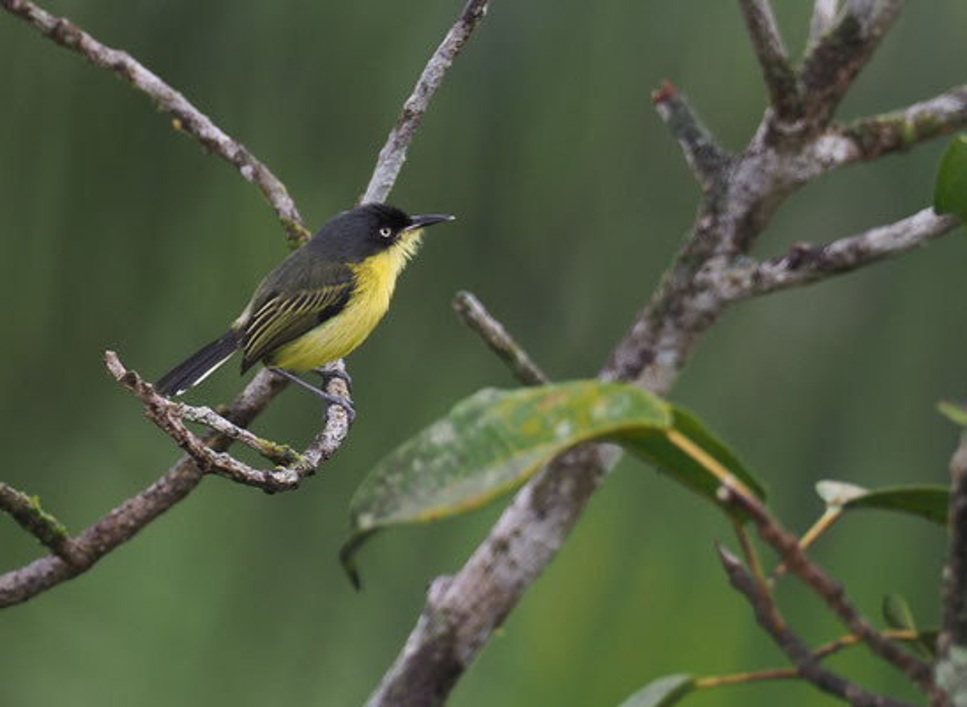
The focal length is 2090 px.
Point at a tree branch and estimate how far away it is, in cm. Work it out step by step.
Position in the image: (831, 257)
Opposite edges: (718, 288), (959, 220)
Span in pixels = √((959 − 718)² + (288 − 220)²) = 250 px
True span ≈ 7.4 cm
Depth = focal length × true span ÷ span in pixels = 2090 × 7.4 ÷ 250 = 61.9 cm
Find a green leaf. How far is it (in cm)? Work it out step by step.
Position in the image: (524, 448)
Opposite edges: (357, 490), (697, 423)
Span in pixels = √((697 − 357)² + (490 − 423)²) = 347 px
True span ≈ 9.0 cm
Depth = focal length × true span ÷ span in pixels = 2090 × 9.0 ÷ 347 = 54.2 cm
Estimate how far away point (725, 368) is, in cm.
91.7
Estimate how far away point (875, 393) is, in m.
0.901
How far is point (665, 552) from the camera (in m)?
0.879
